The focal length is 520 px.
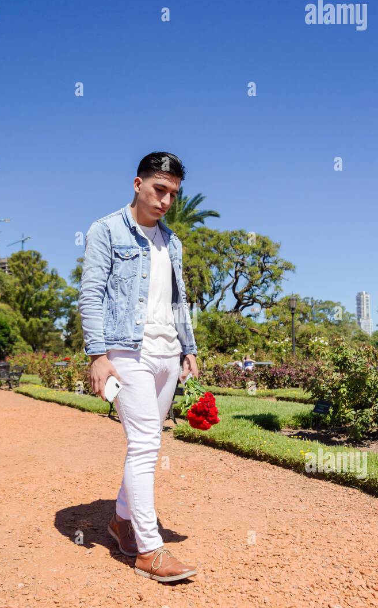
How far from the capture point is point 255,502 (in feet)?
12.8

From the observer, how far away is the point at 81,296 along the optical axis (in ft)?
8.53

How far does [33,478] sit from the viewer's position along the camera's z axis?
443 centimetres

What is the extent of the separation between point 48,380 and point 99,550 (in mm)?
12436

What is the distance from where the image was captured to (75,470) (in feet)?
15.5

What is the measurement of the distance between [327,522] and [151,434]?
68.8 inches

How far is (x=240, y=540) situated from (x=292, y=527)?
0.47 m

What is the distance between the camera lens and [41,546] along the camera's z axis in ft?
9.52

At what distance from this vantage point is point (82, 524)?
330 cm

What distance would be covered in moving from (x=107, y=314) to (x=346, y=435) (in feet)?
17.2

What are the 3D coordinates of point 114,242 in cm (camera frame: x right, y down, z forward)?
(-39, -32, 269)

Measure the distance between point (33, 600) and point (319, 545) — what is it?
1.71 m

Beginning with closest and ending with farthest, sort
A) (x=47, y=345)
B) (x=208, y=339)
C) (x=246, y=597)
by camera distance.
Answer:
1. (x=246, y=597)
2. (x=208, y=339)
3. (x=47, y=345)

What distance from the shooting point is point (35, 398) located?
1196cm

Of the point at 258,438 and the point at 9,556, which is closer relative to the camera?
the point at 9,556

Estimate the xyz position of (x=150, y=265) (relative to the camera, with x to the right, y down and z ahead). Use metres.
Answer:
(-0.21, -0.20, 2.75)

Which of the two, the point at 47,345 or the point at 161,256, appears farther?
the point at 47,345

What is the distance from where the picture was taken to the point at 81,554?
2.79 meters

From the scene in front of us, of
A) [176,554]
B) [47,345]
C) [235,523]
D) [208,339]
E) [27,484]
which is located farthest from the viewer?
[47,345]

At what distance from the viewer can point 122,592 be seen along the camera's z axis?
7.73ft

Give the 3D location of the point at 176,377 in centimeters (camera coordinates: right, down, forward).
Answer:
(-7, 40, 277)

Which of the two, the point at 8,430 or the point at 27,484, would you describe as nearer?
the point at 27,484

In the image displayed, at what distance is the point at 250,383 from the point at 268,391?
1354 mm
